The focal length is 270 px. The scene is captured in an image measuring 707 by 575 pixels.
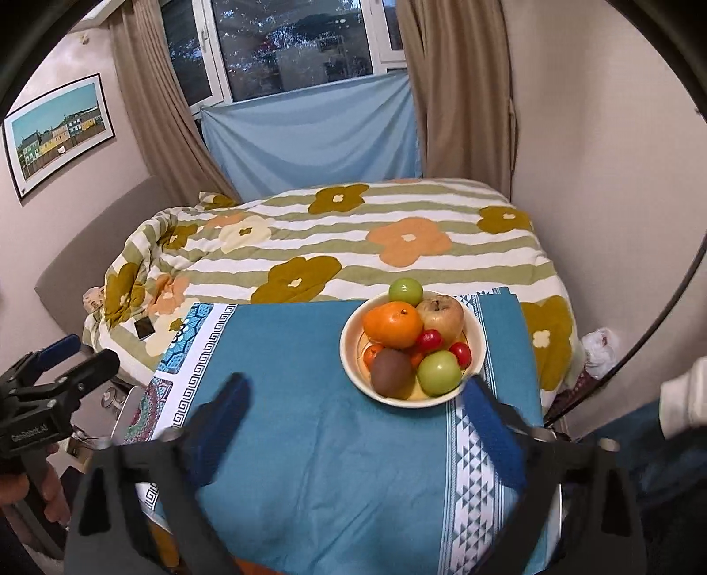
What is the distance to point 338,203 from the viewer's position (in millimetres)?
1154

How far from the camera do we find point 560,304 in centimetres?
55.5

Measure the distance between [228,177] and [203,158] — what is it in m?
0.231

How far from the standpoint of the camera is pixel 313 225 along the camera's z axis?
3.495 feet

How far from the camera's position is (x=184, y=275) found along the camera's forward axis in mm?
1005

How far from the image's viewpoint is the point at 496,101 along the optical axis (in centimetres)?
94.2

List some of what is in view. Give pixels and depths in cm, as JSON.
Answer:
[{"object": "bowl", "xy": [353, 367], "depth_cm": 35.0}]

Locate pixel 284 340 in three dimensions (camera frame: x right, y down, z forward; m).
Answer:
(-0.116, 0.062, 0.436)

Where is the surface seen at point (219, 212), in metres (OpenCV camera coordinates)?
(-0.758, -0.507, 1.330)

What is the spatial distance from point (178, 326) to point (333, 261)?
57.4 cm

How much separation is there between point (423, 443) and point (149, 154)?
2046 mm

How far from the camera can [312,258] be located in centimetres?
89.4

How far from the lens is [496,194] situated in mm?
1080

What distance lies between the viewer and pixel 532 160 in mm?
917

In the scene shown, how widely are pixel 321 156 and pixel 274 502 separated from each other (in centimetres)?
162.3

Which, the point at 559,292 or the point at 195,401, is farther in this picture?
the point at 559,292

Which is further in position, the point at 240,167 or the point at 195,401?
the point at 240,167

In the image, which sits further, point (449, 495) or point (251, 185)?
point (251, 185)
